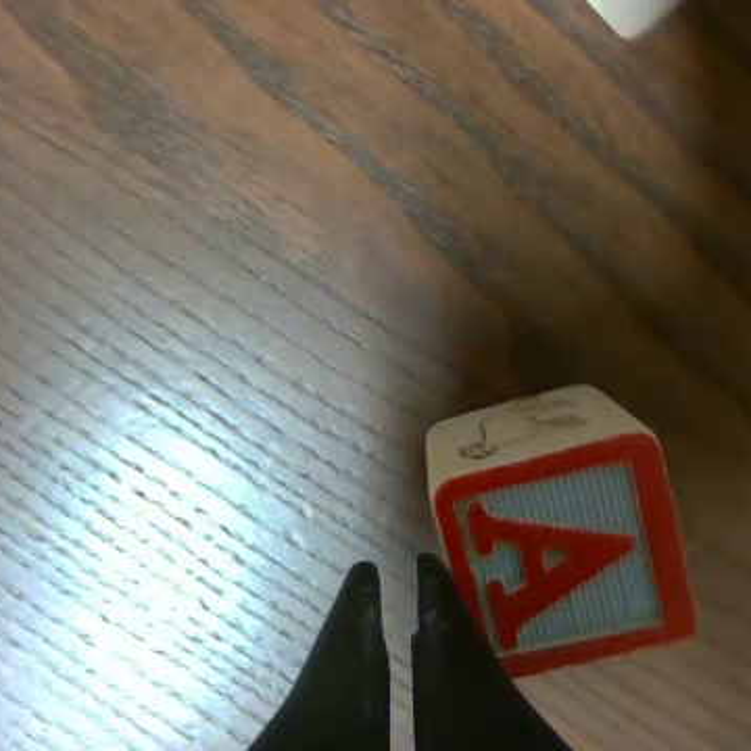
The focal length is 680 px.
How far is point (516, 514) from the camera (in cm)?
8.8
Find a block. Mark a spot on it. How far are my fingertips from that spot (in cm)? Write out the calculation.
Where the fingertips would meet: at (377, 620), depth ≈ 9.5 cm
Block: at (555, 514), depth ≈ 8.7 cm
Forward = object depth − fingertip depth = 8.7 − 9.5 = -0.8 cm
Right of the fingertips ≈ 2.3 cm
Down from the fingertips ≈ -1.6 cm
Distance = √(forward² + right² + down²) = √((-0.8)² + 2.3² + (-1.6)²) = 2.9 cm
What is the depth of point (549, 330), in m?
0.110
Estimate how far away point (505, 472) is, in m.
0.088
